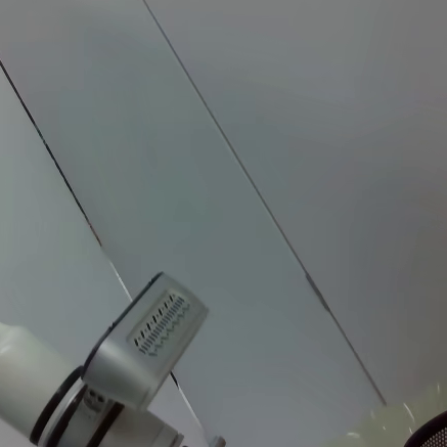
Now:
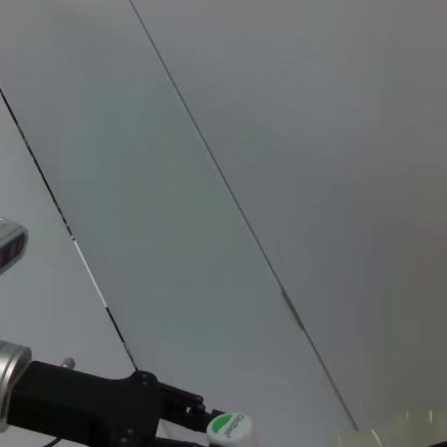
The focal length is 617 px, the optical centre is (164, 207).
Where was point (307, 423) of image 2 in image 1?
[336, 402]
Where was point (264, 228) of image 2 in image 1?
[286, 213]
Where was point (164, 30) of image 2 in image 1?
[179, 25]
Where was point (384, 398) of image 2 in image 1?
[412, 372]
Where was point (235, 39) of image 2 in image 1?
[251, 30]
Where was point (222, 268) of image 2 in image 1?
[246, 255]
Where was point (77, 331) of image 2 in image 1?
[104, 325]
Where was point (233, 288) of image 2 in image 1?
[258, 274]
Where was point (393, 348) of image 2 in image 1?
[419, 323]
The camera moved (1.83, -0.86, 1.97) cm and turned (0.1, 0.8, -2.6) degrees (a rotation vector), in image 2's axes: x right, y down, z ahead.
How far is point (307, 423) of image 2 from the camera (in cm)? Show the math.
In image 1: (336, 402)
Lens distortion: small
Without the rotation = (336, 402) rotated by (-0.1, -0.8, 2.6) degrees = (318, 410)
Disparity in y = 410 - 423 = -13 px
Pixels from centre = 410 - 207 = 203 px
Depth = (focal length * move down - pixels from centre * move ahead) / disparity = (617 * (-0.86) - 203 * 1.97) / (-13) = (-530.62 - 399.91) / (-13) = -930.53 / (-13) = 71.6 cm
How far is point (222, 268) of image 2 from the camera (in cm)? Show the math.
In image 1: (246, 255)
Lens distortion: small
Without the rotation = (246, 255) rotated by (-0.1, -0.8, 2.6) degrees = (235, 259)
Disparity in x = 235 - 222 = 13 px
Pixels from centre = 235 - 164 = 71 px
Depth = (focal length * move right - pixels from centre * move ahead) / disparity = (617 * 1.83 - 71 * 1.97) / 13 = (1129.11 - 139.87) / 13 = 989.24 / 13 = 76.1 cm
